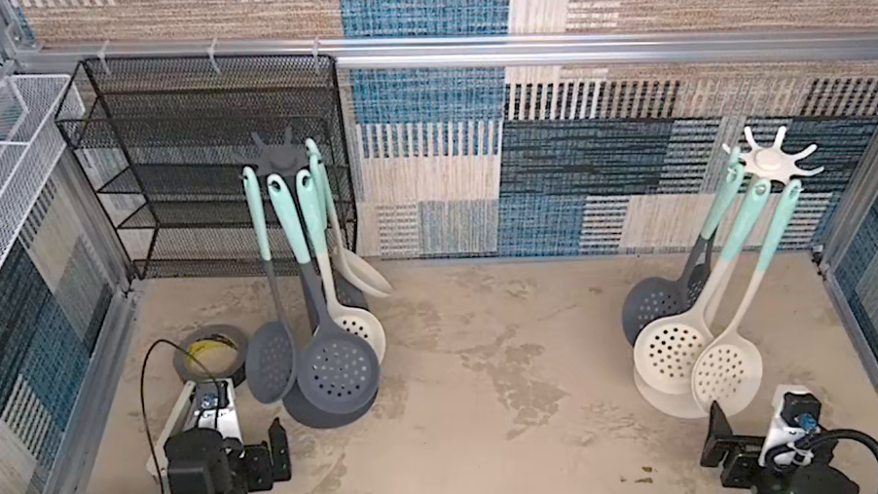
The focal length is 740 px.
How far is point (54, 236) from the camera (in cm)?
107.6
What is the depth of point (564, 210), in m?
1.20
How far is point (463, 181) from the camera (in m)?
1.15
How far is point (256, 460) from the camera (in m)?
0.86
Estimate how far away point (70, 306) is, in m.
1.11
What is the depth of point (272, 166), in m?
0.76
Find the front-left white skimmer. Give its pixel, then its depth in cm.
(357, 329), 95.5 cm
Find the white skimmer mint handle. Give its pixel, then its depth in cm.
(364, 275), 106.5 cm
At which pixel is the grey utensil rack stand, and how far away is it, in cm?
(282, 159), 76.2 cm
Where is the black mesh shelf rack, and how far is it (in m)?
(166, 138), 1.082 m
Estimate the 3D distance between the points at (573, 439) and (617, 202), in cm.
40.9
